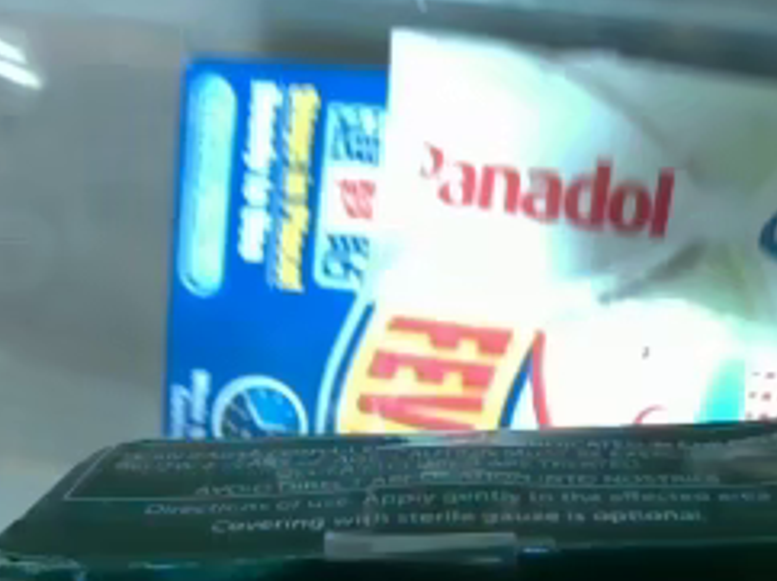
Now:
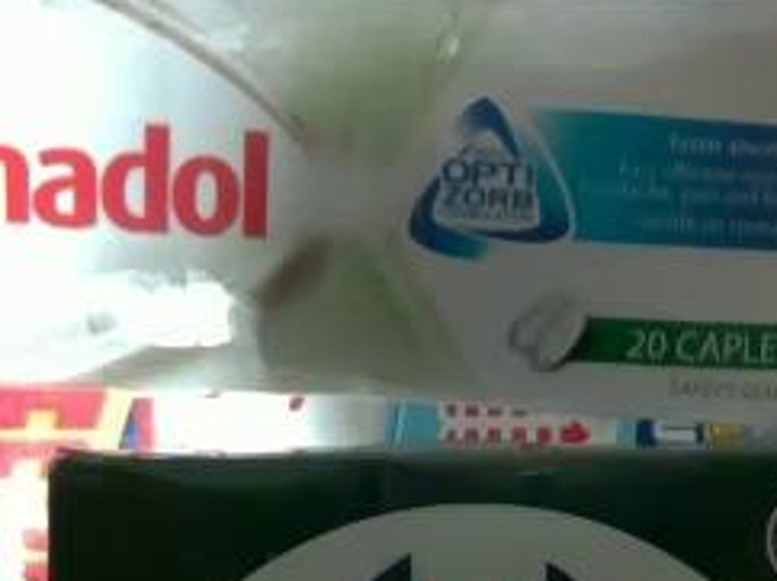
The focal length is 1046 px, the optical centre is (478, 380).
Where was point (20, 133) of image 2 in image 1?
[518, 159]
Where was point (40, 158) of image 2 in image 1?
[528, 176]
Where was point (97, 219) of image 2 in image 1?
[558, 217]
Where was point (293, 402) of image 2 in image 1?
[644, 353]
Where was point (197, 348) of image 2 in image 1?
[604, 307]
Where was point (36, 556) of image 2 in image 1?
hidden
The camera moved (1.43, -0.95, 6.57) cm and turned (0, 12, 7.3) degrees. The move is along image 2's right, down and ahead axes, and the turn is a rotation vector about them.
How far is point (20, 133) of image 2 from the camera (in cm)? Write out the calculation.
In image 1: (518, 159)
Lens distortion: small
With the camera's turn undone = (518, 159) rotated by (0, -12, -7.3) degrees = (269, 166)
Parallax in x = 269 - 20 = 249 px
Pixels from centre = 269 - 478 = -209 px
Depth = (focal length · move right - pixels from centre · move ahead) / parallax = (1046 · 1.43 - (-209) · 6.57) / 249 = (1495.78 - (-1373.13)) / 249 = 2868.91 / 249 = 11.5 cm
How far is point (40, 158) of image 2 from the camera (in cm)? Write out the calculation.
In image 1: (528, 176)
Lens distortion: small
With the camera's turn undone = (528, 176) rotated by (0, -12, -7.3) degrees = (281, 182)
Parallax in x = 281 - 40 = 241 px
Pixels from centre = 281 - 478 = -197 px
Depth = (focal length · move right - pixels from centre · move ahead) / parallax = (1046 · 1.43 - (-197) · 6.57) / 241 = (1495.78 - (-1294.29)) / 241 = 2790.07 / 241 = 11.6 cm
